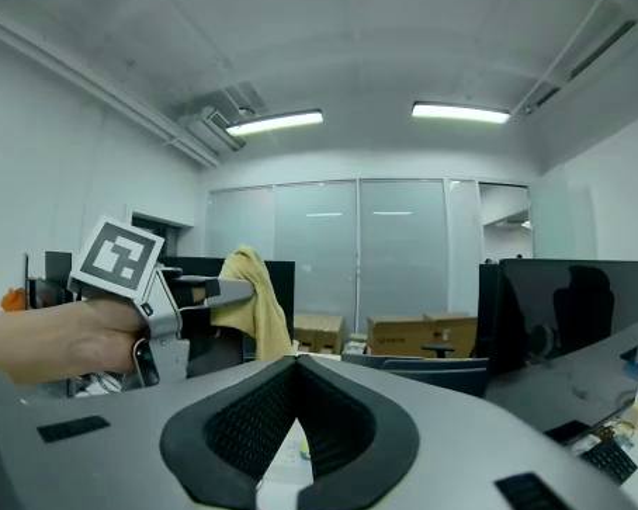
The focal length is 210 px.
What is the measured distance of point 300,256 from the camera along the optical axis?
112.71 inches

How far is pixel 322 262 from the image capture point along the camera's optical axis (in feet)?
9.215

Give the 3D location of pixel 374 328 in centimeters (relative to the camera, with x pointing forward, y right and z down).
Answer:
(205.1, 56.0, 73.2)

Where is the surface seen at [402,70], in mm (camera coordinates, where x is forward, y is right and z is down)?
(2093, 1098, -2315)

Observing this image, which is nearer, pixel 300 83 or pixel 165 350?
pixel 165 350

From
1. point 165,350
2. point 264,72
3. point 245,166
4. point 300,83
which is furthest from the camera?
point 245,166

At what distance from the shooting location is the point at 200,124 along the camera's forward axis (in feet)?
7.639

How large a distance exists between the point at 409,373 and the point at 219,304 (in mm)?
369

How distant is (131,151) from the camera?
189.1 cm

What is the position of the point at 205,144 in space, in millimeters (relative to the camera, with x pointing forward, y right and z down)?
(2797, -1740, -1730)

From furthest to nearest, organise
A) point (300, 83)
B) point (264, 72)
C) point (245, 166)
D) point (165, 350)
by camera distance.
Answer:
point (245, 166)
point (300, 83)
point (264, 72)
point (165, 350)

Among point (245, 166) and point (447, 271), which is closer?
point (447, 271)

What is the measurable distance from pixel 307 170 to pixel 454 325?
271.4 cm

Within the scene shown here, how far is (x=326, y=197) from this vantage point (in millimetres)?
2838

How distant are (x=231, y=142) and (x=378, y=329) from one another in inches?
128.22

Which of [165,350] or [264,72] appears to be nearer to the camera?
[165,350]

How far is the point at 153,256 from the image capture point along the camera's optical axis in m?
0.160

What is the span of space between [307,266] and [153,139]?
277.8 cm

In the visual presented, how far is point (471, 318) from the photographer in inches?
82.78

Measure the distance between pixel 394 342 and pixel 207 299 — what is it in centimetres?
222.0

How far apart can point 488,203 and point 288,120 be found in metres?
2.825

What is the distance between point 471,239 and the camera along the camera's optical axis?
98.95 inches

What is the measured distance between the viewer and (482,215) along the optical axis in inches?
98.35
